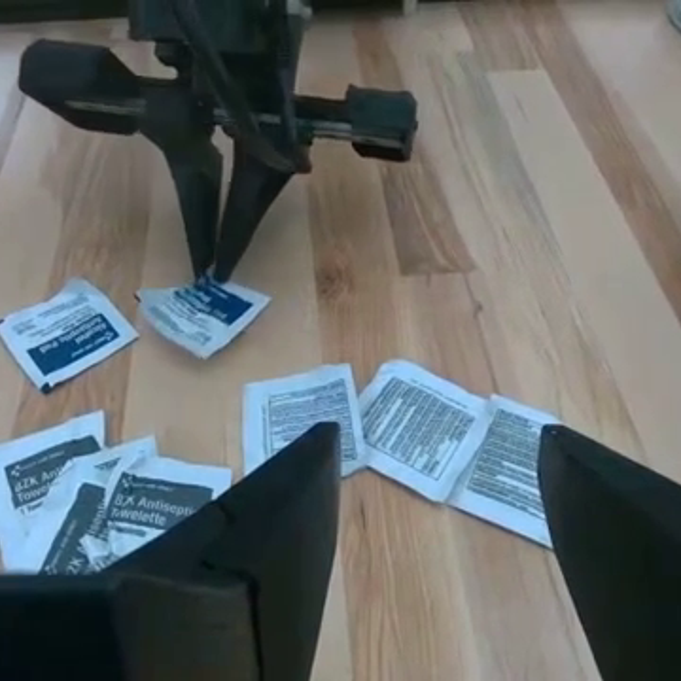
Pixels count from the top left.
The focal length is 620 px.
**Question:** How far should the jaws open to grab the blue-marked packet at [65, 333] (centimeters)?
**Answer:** It measures about 4.9 cm.

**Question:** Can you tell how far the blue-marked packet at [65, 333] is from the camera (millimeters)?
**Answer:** Around 287 mm.

